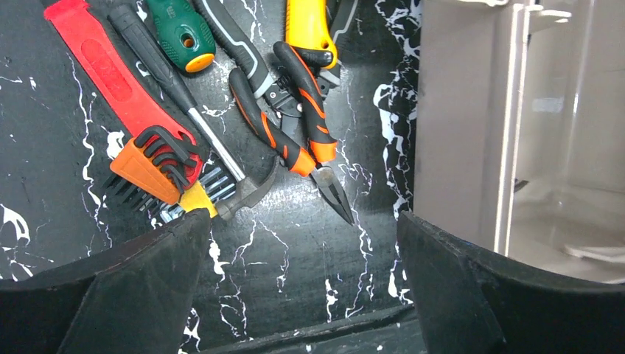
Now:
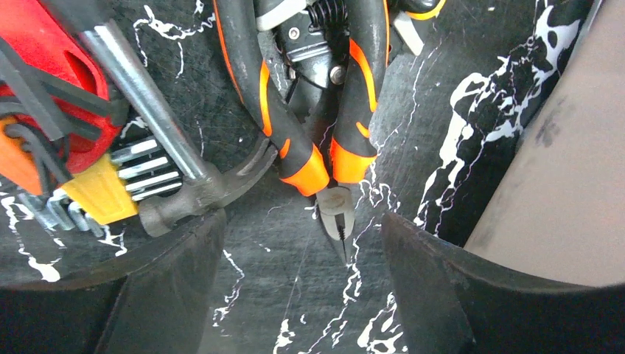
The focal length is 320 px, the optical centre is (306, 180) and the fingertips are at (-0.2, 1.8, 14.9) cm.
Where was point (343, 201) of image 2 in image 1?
[329, 175]
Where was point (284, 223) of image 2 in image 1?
[301, 203]
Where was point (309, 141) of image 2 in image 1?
[297, 144]
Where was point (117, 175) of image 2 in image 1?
[204, 191]
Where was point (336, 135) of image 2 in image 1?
[310, 136]
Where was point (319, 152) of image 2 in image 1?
[305, 149]
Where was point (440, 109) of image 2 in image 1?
[370, 110]
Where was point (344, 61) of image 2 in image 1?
[301, 100]
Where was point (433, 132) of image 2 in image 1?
[372, 124]
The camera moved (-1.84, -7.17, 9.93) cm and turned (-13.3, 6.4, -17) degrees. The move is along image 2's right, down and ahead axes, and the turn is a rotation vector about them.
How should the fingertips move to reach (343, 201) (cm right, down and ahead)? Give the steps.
In image 1: (329, 175)
Lens distortion: small
Without the rotation = (329, 175) rotated by (13.3, -6.4, 17) degrees = (305, 102)
Shift in y = 102 − 201 = -99 px
Pixels from centre = 102 − 180 = -78 px
Depth = (focal length × move down − pixels from centre × move ahead) / shift = (320 × (-7.17) − (-78) × 9.93) / (-99) = (-2294.4 − (-774.54)) / (-99) = -1519.86 / (-99) = 15.4 cm
Right of the camera = (x − centre x) × depth / focal length = (343 − 306) × 15.4 / 320 = 1.8 cm
Down from the camera = (y − centre y) × depth / focal length = (201 − 180) × 15.4 / 320 = 1.0 cm
Offset = (right, down, depth) − fingertips = (1.8, 1.0, 15.4) − (-0.2, 1.8, 14.9) = (2.0, -0.8, 0.5) cm
Between the fingers? maybe
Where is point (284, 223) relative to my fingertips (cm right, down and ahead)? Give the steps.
In image 1: (301, 203)
Lens distortion: small
Without the rotation = (301, 203) rotated by (13.3, -6.4, 17) degrees = (270, 121)
Shift in y = 121 − 223 = -102 px
Pixels from centre = 121 − 180 = -59 px
Depth = (focal length × move down − pixels from centre × move ahead) / shift = (320 × (-7.17) − (-59) × 9.93) / (-102) = (-2294.4 − (-585.87)) / (-102) = -1708.53 / (-102) = 16.8 cm
Right of the camera = (x − centre x) × depth / focal length = (284 − 306) × 16.8 / 320 = -1.2 cm
Down from the camera = (y − centre y) × depth / focal length = (223 − 180) × 16.8 / 320 = 2.3 cm
Offset = (right, down, depth) − fingertips = (-1.2, 2.3, 16.8) − (-0.2, 1.8, 14.9) = (-1.0, 0.5, 1.9) cm
Between the fingers? maybe
